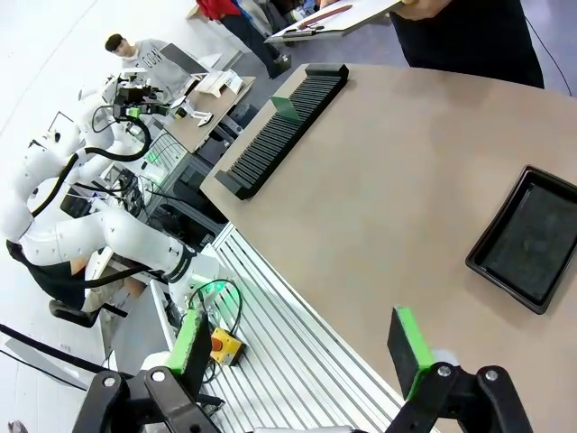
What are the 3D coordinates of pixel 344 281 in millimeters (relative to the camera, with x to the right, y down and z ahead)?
(96, 104, 553)

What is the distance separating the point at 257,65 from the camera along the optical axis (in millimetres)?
4069

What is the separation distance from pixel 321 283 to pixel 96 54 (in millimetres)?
4539

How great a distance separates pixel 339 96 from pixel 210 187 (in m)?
0.504

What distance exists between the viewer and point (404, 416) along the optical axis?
0.074m

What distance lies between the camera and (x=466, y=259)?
1.319ft

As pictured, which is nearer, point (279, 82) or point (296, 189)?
point (296, 189)

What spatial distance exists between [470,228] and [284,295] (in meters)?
0.514

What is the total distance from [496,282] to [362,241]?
256 mm

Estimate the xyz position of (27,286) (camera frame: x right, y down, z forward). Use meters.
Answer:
(-2.745, 0.673, 2.564)

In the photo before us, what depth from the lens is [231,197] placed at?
3.068 feet

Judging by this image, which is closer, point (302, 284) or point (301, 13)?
point (302, 284)

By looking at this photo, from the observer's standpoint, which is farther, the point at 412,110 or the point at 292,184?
the point at 292,184

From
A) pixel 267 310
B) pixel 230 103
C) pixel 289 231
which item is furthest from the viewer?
pixel 230 103

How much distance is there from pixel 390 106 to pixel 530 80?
1.302 ft

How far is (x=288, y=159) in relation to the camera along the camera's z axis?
0.849 metres

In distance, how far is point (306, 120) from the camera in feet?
2.792

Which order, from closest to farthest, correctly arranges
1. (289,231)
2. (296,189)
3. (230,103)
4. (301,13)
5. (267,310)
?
(289,231) < (296,189) < (267,310) < (230,103) < (301,13)

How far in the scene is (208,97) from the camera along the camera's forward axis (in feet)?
7.006

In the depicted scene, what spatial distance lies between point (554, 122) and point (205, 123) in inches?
71.90

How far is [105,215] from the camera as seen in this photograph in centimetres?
79.2

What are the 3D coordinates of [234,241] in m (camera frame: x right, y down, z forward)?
(-0.185, 0.065, 1.091)

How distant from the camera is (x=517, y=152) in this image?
1.451 ft
